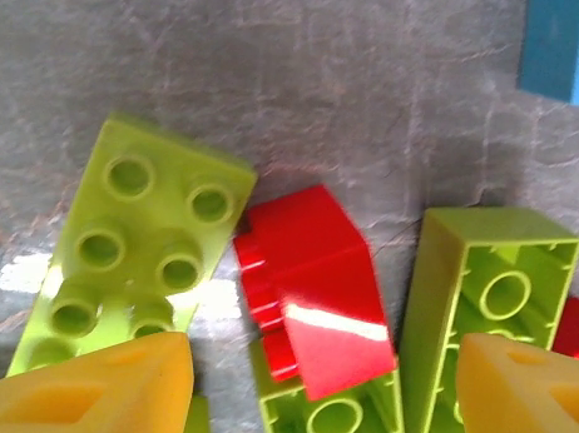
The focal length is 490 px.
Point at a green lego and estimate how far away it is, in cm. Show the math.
Pixel: (161, 198)
Opposite edges: (59, 241), (200, 296)
Apparent size = sqrt((200 - 59)^2 + (296 - 241)^2) = 151 px
Real size: about 3.1 cm
Depth = focal length * real size / apparent size = 490 * 3.1 / 151 = 10.1 cm
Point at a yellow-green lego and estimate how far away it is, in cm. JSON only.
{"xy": [346, 432], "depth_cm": 11.5}
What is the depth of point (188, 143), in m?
0.102
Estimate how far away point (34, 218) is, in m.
0.103
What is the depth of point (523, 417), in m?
0.066
